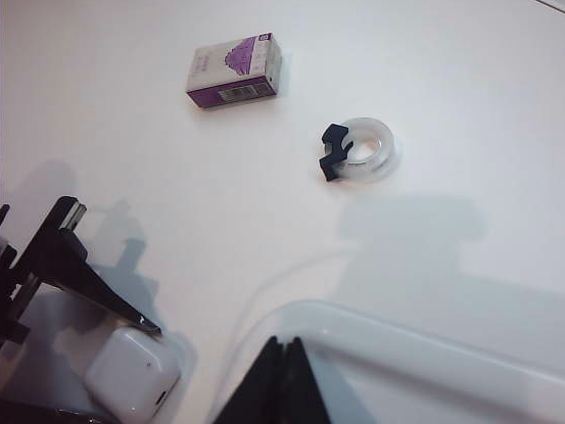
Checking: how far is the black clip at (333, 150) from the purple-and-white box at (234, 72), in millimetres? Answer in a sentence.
The direct distance between the black clip at (333, 150) and the purple-and-white box at (234, 72) works out to 127 millimetres.
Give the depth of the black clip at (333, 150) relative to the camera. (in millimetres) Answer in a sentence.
The black clip at (333, 150) is at a depth of 323 millimetres.
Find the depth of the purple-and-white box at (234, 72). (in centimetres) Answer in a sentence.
Looking through the camera, the purple-and-white box at (234, 72) is about 39.0 centimetres away.
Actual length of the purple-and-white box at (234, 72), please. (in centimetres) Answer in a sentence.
The longest visible dimension of the purple-and-white box at (234, 72) is 8.2 centimetres.
